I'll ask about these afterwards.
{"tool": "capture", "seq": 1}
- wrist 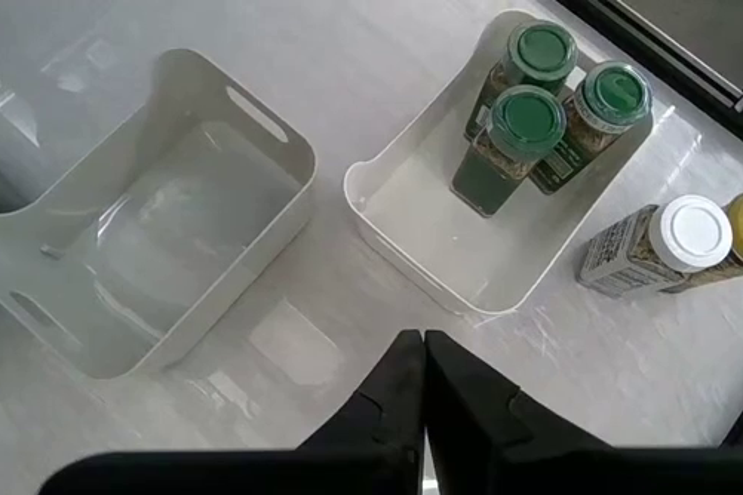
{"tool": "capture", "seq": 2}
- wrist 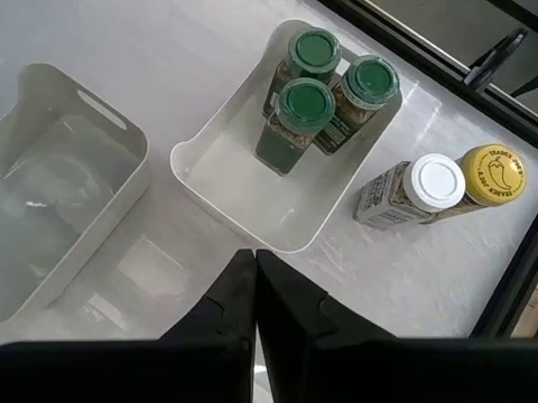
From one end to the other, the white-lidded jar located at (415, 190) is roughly 4.0 inches.
